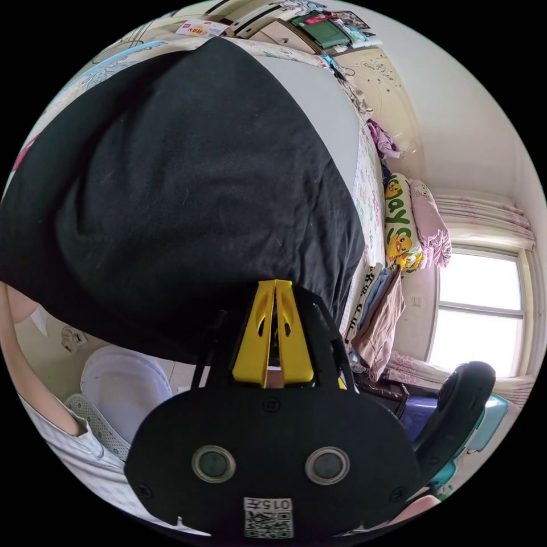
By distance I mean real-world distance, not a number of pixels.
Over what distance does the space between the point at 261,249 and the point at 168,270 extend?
9.4cm

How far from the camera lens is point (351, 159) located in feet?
1.47

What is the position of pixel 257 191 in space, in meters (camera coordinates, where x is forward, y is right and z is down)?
(0.160, -0.019, -0.096)

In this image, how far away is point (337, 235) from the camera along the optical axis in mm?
312

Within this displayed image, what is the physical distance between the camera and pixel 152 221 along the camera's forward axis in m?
0.09

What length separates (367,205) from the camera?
614mm

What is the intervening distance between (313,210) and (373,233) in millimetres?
644

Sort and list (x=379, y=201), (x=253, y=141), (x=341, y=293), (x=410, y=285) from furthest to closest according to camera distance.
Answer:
(x=410, y=285) > (x=379, y=201) > (x=341, y=293) > (x=253, y=141)

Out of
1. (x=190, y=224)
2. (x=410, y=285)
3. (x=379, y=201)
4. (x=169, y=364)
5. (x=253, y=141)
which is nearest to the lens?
(x=190, y=224)

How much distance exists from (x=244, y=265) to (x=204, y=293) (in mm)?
47

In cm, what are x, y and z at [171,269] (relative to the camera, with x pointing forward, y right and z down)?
(10.5, -7.7, -0.6)

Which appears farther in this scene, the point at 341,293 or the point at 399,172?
the point at 399,172

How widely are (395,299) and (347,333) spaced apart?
31.7 cm

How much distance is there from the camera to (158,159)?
0.08 m

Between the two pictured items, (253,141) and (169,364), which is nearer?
(253,141)

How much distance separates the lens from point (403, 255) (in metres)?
1.05

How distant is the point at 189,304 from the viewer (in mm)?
118

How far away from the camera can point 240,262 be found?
0.15m

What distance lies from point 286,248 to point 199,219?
0.370 ft

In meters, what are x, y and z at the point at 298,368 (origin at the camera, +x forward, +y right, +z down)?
(0.064, 0.010, 0.040)

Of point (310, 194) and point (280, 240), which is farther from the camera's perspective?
point (310, 194)

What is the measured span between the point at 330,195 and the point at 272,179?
0.494 ft

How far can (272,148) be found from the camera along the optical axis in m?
0.16
